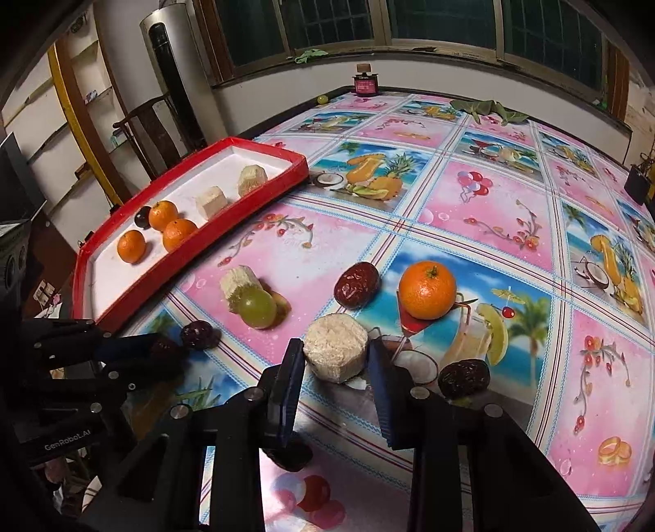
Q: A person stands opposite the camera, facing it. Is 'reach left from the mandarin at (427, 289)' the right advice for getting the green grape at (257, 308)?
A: no
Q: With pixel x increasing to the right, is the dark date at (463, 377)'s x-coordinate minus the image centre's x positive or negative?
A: positive
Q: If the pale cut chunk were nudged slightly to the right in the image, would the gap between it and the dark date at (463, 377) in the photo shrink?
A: yes
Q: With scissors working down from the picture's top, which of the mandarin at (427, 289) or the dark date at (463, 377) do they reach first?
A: the mandarin
